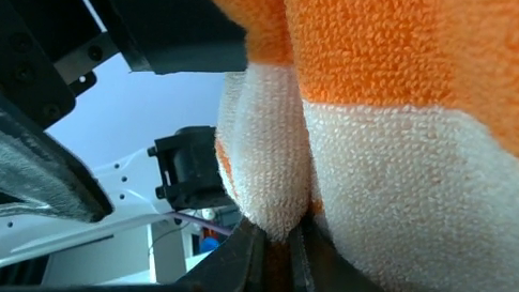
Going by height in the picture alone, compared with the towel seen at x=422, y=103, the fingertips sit lower.
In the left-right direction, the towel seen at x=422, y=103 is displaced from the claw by 2.7 centimeters to the right.
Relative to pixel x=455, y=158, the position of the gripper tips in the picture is lower.
